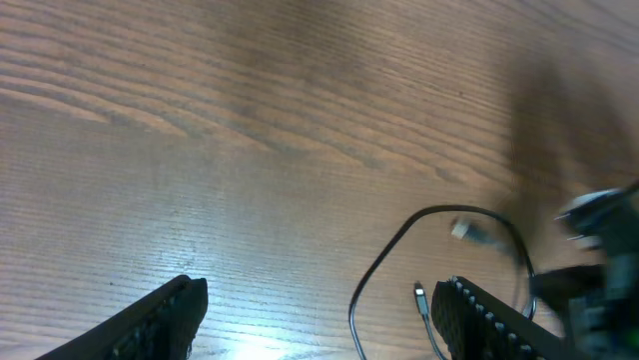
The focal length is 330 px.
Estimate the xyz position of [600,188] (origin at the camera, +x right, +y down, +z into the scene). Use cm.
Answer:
(34.0, 1.0, 39.1)

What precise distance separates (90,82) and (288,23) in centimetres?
17.0

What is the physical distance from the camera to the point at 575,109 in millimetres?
377

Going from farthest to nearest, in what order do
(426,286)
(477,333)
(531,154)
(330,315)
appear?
(531,154) → (426,286) → (330,315) → (477,333)

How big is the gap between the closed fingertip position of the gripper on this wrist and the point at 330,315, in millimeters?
237

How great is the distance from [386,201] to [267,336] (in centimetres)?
17.0

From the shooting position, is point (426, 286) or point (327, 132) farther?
point (426, 286)

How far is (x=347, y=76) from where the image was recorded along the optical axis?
1.009ft

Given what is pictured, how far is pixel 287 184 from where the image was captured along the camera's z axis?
29.7 cm

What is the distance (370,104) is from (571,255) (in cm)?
30.7

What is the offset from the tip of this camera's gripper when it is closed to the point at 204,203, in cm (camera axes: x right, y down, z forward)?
(-10.1, -1.4, 18.5)

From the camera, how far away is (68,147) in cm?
25.3

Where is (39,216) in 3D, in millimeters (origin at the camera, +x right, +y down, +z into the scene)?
(-220, 28, 250)

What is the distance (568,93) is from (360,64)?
258mm

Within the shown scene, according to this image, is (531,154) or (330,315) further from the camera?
(531,154)

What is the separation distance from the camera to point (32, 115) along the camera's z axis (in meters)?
0.247

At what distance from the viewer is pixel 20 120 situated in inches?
9.64

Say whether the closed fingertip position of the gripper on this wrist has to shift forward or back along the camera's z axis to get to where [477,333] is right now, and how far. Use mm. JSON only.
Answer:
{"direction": "back", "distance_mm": 18}

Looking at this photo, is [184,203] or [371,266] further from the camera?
[371,266]

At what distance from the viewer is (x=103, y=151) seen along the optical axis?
0.851 feet

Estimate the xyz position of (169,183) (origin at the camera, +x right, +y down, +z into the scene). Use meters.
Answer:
(-0.128, 0.003, 0.272)

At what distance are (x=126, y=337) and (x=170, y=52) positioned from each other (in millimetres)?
263

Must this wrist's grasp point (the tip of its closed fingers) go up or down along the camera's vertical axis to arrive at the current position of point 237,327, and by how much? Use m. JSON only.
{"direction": "down", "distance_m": 0.098}

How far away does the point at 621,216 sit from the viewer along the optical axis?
24.1 centimetres

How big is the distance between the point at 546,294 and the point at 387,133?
0.699ft

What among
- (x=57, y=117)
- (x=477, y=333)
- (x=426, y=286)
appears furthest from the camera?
(x=426, y=286)

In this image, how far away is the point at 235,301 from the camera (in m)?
0.289
